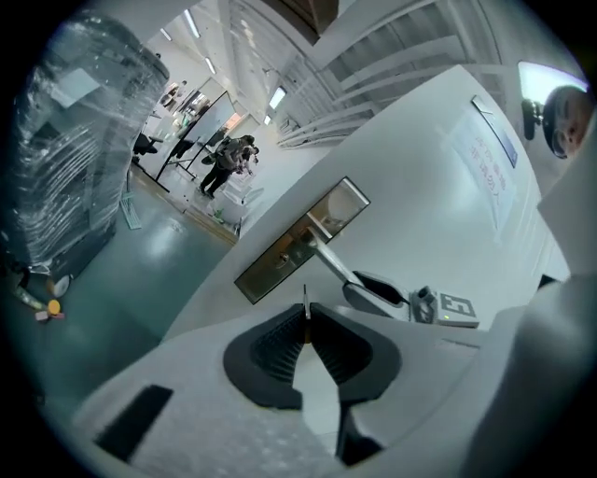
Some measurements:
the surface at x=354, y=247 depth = 259 mm
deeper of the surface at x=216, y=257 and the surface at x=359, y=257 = The surface at x=216, y=257
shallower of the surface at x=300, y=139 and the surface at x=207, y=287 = The surface at x=207, y=287
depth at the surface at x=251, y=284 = 286 mm
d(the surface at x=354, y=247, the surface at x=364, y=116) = 1911 mm
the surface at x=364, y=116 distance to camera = 1286 mm
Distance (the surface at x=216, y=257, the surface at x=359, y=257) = 1761 mm
